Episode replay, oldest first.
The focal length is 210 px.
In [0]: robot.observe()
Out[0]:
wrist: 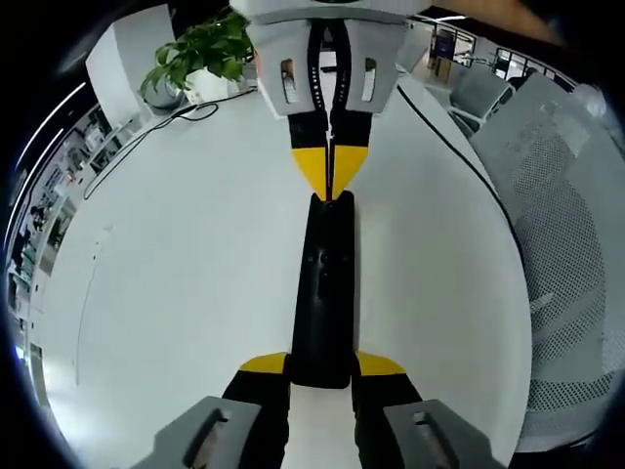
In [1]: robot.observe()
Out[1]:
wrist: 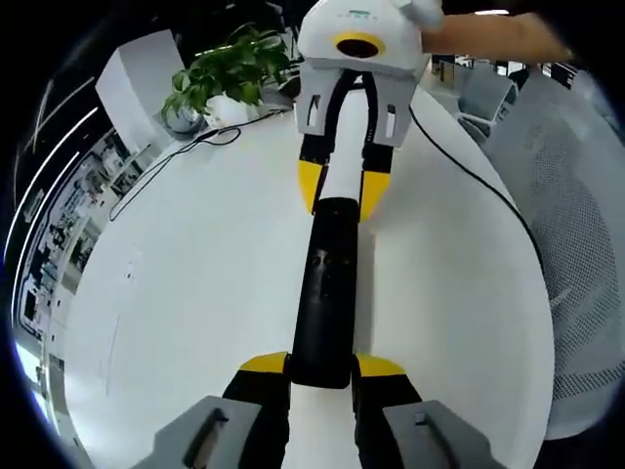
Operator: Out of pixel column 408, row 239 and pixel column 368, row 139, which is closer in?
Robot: pixel column 368, row 139
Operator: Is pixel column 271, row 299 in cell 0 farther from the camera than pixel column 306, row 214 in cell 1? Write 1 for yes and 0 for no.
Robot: 0
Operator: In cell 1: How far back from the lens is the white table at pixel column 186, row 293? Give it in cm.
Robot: 20.0 cm
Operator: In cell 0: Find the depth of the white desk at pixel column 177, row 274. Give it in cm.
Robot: 16.2 cm
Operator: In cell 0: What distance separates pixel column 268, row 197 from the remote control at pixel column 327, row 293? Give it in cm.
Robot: 11.8 cm
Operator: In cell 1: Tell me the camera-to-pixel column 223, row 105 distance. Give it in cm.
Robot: 44.5 cm
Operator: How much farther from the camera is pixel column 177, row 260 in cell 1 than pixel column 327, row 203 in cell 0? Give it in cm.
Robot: 7.3 cm
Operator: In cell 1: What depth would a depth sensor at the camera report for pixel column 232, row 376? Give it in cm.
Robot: 14.3 cm
